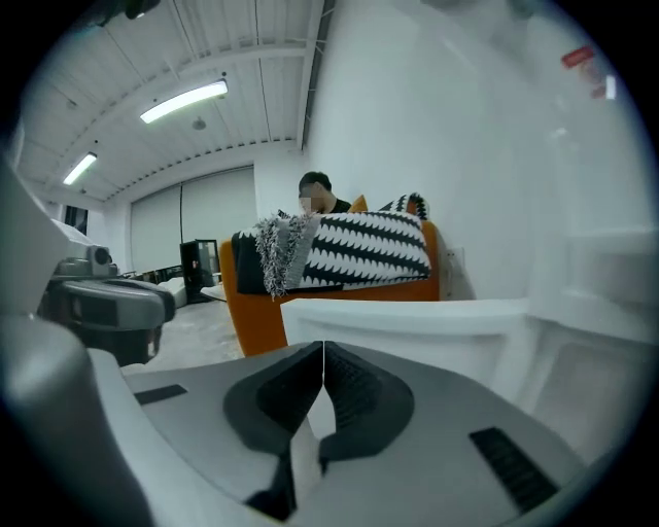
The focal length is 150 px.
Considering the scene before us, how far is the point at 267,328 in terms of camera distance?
0.37 metres

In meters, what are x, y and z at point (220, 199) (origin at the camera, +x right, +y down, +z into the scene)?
(-2.144, -1.355, 2.654)

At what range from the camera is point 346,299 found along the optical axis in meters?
0.39

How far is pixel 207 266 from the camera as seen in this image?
2375mm

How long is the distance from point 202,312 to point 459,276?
2254 mm

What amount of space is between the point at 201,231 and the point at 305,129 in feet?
9.21

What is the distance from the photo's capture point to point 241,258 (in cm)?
34.0

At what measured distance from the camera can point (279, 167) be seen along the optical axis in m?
2.67

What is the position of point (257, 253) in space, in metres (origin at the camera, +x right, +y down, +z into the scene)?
(-0.157, -0.028, 0.337)

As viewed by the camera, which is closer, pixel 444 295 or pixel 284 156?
pixel 444 295

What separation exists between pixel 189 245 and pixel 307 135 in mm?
2863

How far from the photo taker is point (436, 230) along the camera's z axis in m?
0.47

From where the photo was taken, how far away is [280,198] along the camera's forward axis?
8.776ft

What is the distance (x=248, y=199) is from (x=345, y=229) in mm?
3116

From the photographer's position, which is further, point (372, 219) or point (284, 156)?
point (284, 156)

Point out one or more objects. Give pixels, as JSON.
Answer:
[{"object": "door", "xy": [412, 318]}]

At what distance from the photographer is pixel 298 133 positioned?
7.473 ft

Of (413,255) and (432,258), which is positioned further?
(432,258)
